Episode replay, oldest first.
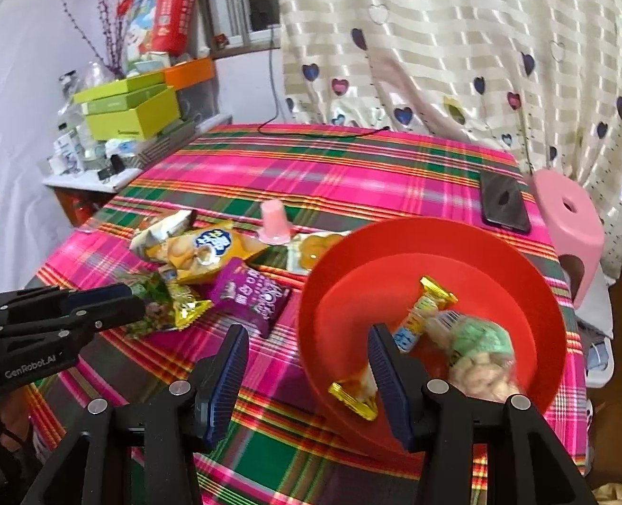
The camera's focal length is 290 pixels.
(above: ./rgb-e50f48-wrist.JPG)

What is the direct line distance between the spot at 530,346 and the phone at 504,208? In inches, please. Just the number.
8.9

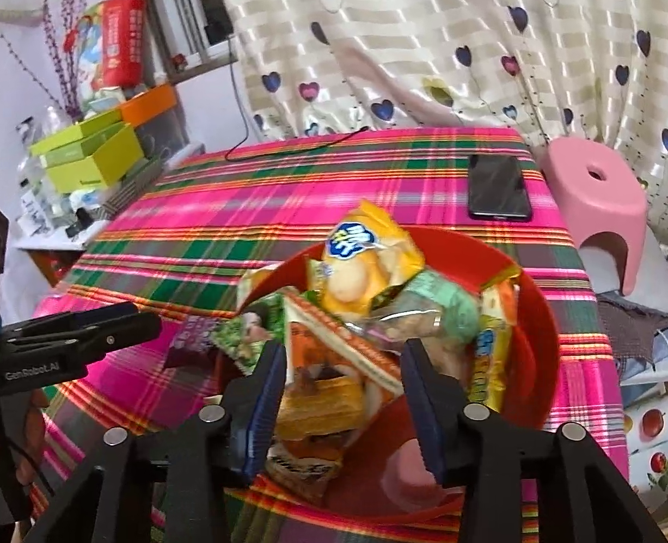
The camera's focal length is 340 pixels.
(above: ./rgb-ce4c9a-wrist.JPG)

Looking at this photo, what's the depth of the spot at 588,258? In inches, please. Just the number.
19.7

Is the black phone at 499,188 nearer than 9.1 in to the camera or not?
no

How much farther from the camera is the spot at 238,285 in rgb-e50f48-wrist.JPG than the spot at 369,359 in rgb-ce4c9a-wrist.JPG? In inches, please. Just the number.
2.6

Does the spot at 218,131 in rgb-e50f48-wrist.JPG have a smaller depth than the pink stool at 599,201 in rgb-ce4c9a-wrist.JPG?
no

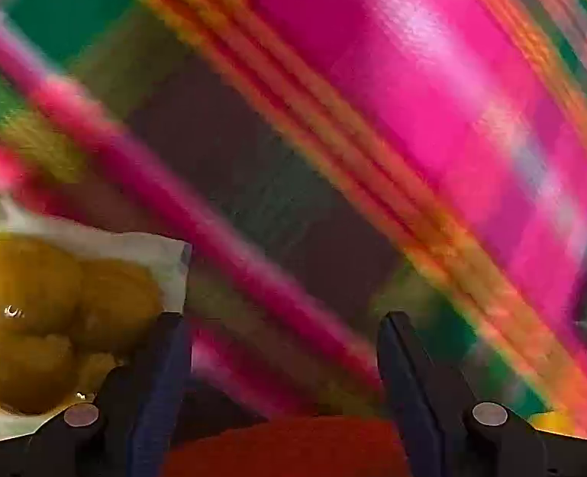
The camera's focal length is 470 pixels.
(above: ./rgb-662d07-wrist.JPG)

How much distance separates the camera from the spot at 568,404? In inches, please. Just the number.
8.6

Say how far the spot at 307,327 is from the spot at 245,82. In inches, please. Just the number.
3.3

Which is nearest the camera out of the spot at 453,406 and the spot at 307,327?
spot at 453,406

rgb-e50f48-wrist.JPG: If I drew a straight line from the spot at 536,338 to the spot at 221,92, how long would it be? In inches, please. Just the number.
40.5

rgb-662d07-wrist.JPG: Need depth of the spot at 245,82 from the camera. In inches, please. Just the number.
5.9

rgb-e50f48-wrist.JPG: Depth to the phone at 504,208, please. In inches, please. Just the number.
13.7

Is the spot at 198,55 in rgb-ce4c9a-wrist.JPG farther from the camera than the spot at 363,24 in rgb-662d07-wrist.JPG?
yes

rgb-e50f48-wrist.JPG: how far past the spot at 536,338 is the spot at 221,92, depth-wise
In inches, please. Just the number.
25.5

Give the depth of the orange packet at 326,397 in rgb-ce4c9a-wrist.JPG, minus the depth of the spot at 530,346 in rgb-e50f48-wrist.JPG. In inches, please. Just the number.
-1.9

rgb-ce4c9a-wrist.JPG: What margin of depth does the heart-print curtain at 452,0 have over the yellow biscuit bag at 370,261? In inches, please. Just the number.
9.5

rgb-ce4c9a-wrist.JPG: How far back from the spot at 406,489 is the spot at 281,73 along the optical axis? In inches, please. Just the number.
18.0

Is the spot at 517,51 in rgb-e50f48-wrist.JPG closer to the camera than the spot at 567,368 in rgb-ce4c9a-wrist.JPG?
no

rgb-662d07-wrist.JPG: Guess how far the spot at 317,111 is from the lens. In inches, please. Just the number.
6.3

